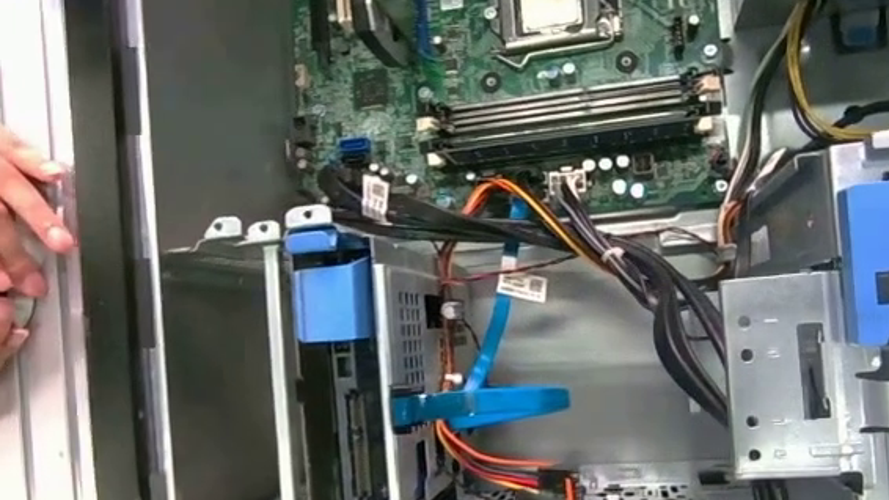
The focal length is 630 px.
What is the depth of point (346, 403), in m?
0.224
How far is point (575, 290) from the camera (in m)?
0.362
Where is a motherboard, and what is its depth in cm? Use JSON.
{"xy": [545, 60], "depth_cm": 34.5}
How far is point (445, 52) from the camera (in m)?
0.356
